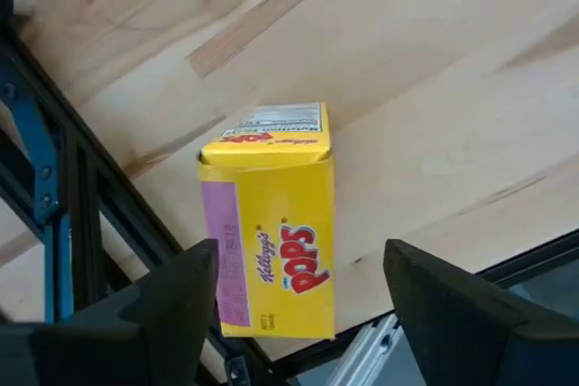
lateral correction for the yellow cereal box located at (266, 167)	left
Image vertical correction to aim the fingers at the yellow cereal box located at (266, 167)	up
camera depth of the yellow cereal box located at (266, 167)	0.10 metres
